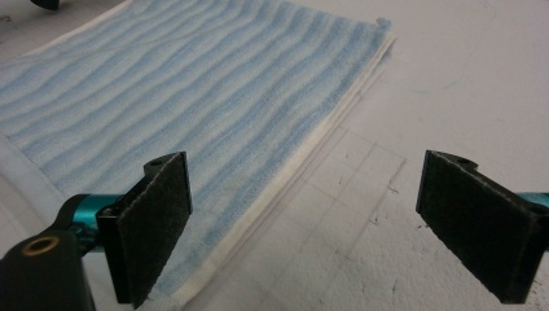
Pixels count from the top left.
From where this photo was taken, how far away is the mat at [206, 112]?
19.9 cm

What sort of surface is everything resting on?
It is a pale, scuffed, flat surface with faint grid lines drawn on part of it.

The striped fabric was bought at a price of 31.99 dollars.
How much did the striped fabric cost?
31.99 dollars.

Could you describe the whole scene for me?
A gripper with two dark, angled fingers is open above a pale work surface. A blue and white striped cloth lies flat on the left, reaching toward the top of the view. Faint grid lines and scuffs show on the surface beside it.

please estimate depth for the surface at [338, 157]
17.0 cm

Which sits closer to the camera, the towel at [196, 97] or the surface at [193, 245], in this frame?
the surface at [193, 245]

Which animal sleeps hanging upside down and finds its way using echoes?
Many bats sleep hanging upside down and find their way using echoes.

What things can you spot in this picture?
I can see a striped cloth, two black gripper fingers with teal parts, and a pale surface with grid lines.

